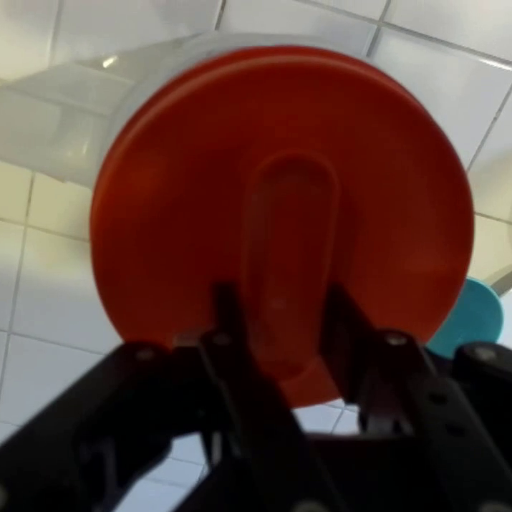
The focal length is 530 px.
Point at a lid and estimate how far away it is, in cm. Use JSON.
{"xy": [283, 188], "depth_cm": 14.1}
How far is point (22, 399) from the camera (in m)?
0.523
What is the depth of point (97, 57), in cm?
38.3
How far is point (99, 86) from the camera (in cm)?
39.1
